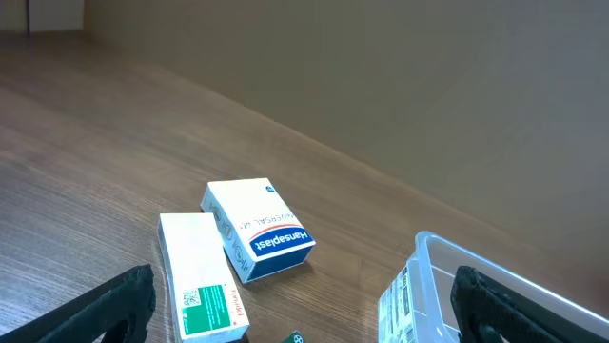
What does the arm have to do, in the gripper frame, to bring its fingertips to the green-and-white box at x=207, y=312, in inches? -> Left by 2.8 inches / down by 4.8 inches / forward by 3.4 inches.
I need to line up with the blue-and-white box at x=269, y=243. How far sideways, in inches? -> Left by 1.3 inches.
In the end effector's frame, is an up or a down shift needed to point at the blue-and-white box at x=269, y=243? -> Down.
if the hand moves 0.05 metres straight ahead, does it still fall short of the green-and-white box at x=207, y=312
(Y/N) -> Y.
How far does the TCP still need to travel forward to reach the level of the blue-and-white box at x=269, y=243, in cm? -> Roughly 16.2 centimetres.
